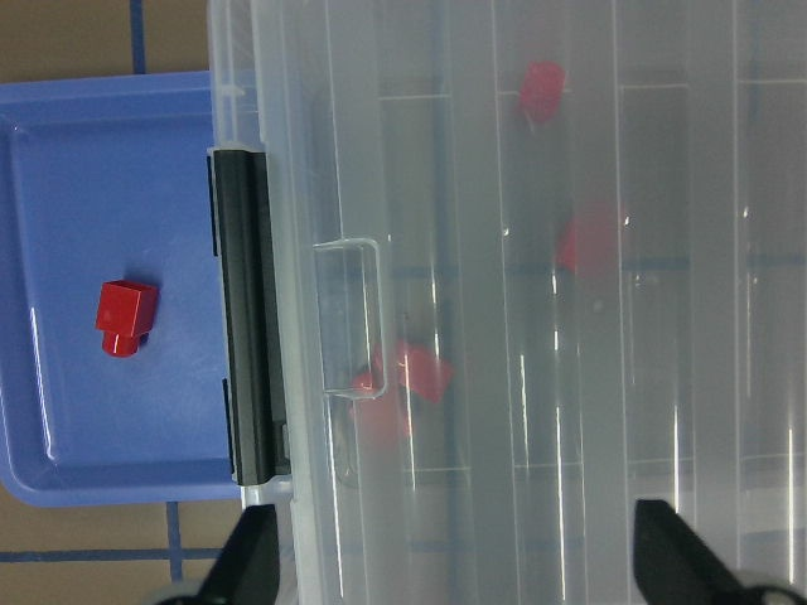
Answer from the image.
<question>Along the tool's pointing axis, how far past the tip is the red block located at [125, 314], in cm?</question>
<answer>29.7 centimetres</answer>
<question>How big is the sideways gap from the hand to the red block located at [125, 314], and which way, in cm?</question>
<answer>left by 23.4 centimetres</answer>
